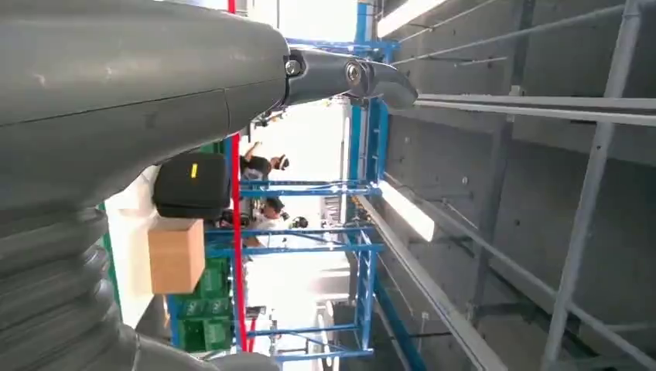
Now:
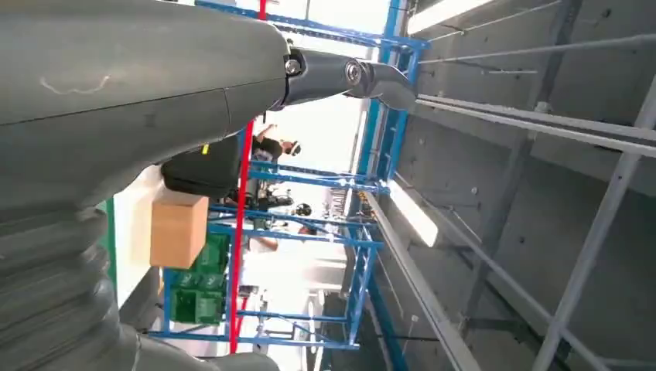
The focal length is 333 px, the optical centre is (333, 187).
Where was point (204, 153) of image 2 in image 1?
[193, 176]
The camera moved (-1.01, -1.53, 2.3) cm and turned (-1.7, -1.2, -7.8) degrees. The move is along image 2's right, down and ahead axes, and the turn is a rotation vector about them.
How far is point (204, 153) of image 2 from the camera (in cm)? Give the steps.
In image 1: (193, 176)
Lens distortion: small
Corrected for the turn = (193, 176) rotated by (1.7, 1.2, 7.8) degrees = (204, 148)
Parallax in y = 148 - 153 = -5 px, too small to triangulate
Depth by eye ≈ 104.1 cm
